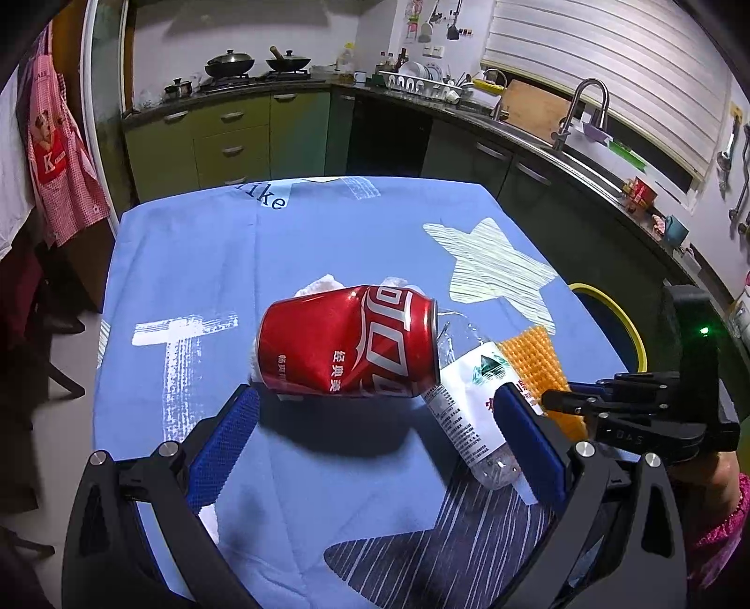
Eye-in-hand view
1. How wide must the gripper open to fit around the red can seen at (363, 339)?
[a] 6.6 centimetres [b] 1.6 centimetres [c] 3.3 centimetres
a
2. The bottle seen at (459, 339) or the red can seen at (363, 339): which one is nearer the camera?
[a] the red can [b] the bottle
a
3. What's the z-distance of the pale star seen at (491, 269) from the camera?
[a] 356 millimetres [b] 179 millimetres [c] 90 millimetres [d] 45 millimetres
a
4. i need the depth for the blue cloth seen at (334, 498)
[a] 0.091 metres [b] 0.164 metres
b
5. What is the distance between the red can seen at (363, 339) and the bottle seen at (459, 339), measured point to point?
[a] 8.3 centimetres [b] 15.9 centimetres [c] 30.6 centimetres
a
